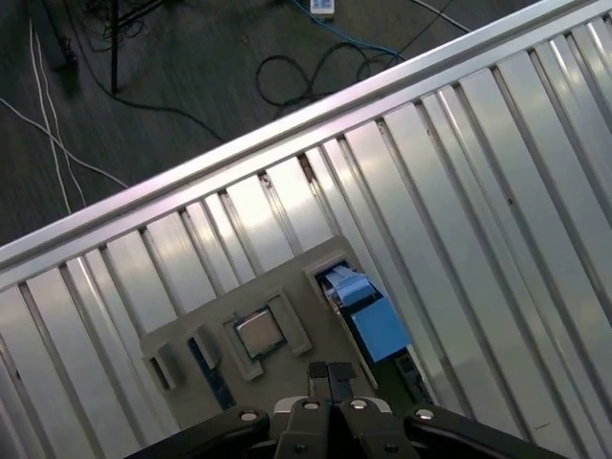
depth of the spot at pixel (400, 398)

0.190 m

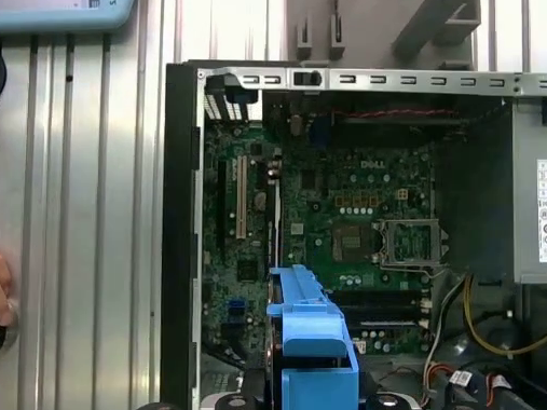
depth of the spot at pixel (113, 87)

0.477 m

